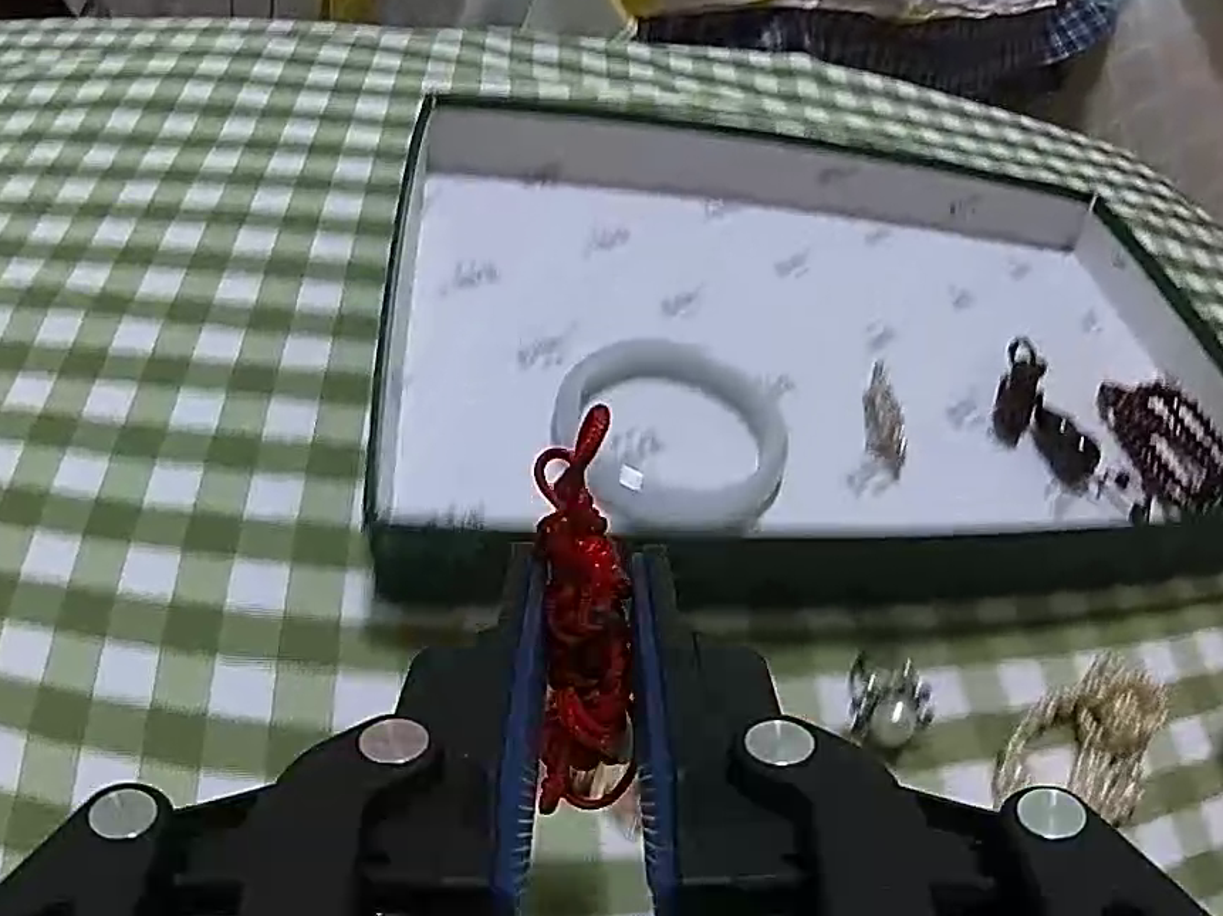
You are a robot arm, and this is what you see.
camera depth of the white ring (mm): 229
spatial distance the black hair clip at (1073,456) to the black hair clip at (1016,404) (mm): 29
